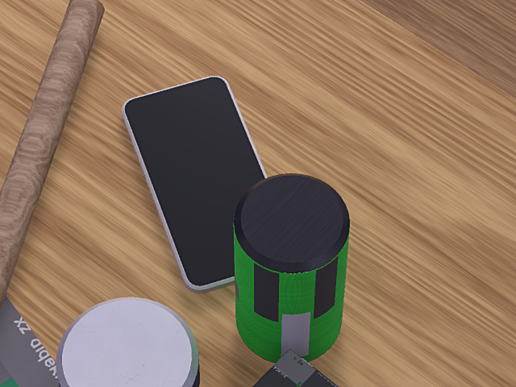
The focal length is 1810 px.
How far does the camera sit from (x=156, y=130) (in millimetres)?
1194

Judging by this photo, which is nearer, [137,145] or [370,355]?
[370,355]

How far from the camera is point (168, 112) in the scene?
1.202 meters

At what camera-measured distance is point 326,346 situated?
1106 millimetres

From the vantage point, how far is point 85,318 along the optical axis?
1.089 m

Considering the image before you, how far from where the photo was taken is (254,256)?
3.329ft

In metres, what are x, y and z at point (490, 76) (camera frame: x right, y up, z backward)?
(0.304, 0.153, -2.372)

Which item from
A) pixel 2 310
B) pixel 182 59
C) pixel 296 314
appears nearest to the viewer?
pixel 296 314

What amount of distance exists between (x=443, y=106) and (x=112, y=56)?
227 mm

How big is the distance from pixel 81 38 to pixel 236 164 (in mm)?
139

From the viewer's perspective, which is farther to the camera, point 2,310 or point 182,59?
point 182,59

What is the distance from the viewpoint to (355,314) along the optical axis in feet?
3.709

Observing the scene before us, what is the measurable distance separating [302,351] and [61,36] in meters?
0.283

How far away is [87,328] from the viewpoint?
3.560ft

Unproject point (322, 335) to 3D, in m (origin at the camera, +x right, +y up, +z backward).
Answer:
(0.038, -0.085, -1.088)

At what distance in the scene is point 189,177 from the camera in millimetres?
1174

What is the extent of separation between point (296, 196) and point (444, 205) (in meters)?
0.172
